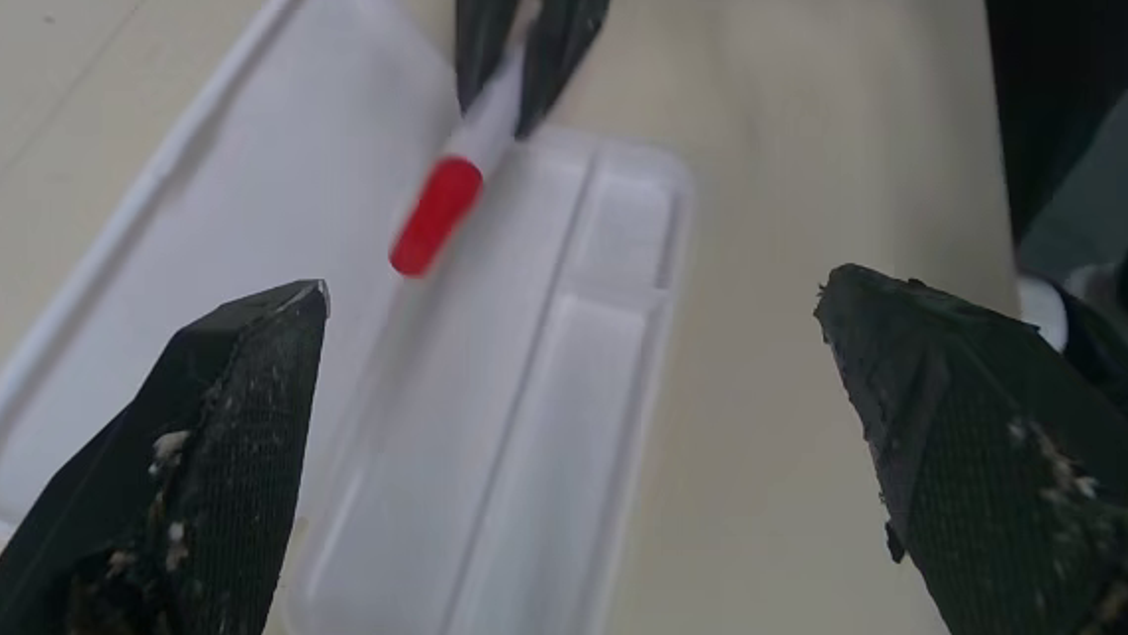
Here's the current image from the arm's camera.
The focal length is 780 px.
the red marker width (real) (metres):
0.013
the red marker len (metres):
0.063
